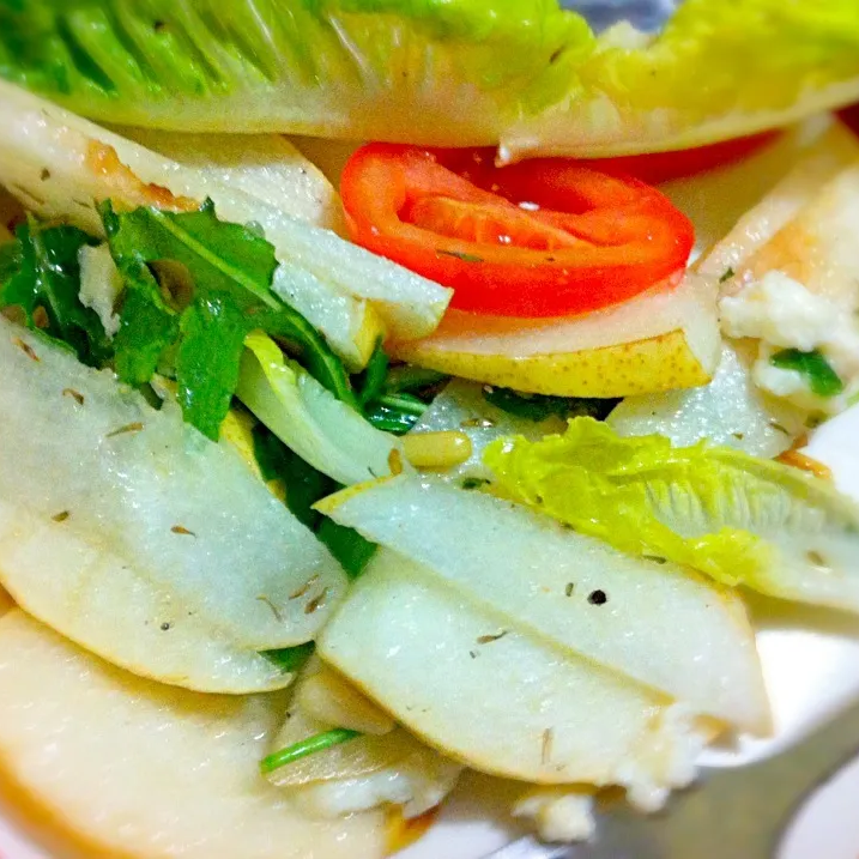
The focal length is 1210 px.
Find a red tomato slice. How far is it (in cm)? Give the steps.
Pixel: (513, 228)
Endpoints: (340, 194), (685, 259)
Apparent span = sqrt((685 - 340)^2 + (259 - 194)^2) = 351 px
Actual span: about 5.4 cm
Distance = focal length * actual span / apparent span = 1210 * 5.4 / 351 = 18.6 cm
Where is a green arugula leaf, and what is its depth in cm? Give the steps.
Pixel: (209, 312)
Endpoints: (103, 204), (350, 403)
Apparent span = sqrt((350 - 103)^2 + (403 - 204)^2) = 317 px
Actual span: about 4.6 cm
Distance = focal length * actual span / apparent span = 1210 * 4.6 / 317 = 17.6 cm
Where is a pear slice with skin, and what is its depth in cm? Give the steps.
Pixel: (573, 591)
Endpoints: (346, 490), (763, 688)
Apparent span = sqrt((763 - 346)^2 + (688 - 490)^2) = 462 px
Actual span: about 6.4 cm
Distance = focal length * actual span / apparent span = 1210 * 6.4 / 462 = 16.8 cm
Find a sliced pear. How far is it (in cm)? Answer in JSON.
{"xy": [137, 181], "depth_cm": 17.5}
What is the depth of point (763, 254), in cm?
19.1
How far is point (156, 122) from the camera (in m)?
0.187
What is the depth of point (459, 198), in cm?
19.3
